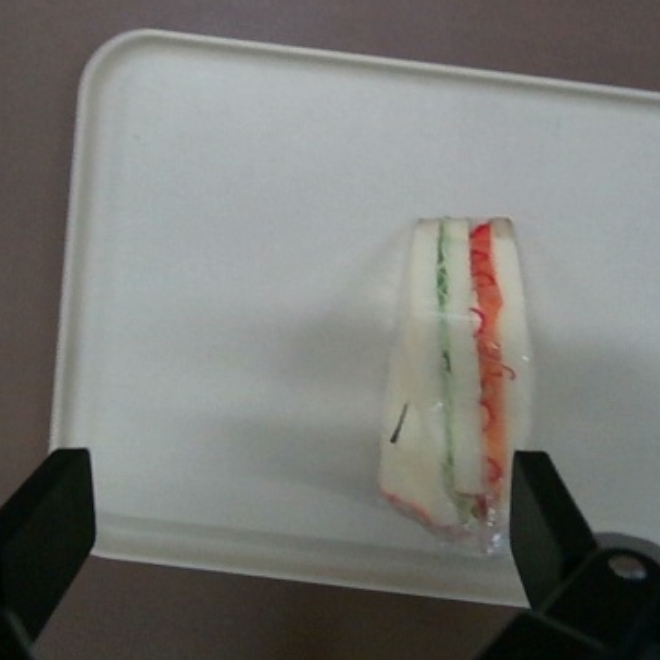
### The tray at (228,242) within 90 mm of the fingers' ends?
No.

### Which side of the fingers is the sandwich on, and how far over (mm)? Tell me briefly.
That's 58 mm right.

### how far is the sandwich in front of gripper along the direction its pointing
Report lengths in mm. Tell me briefly.
I'd say 147 mm.

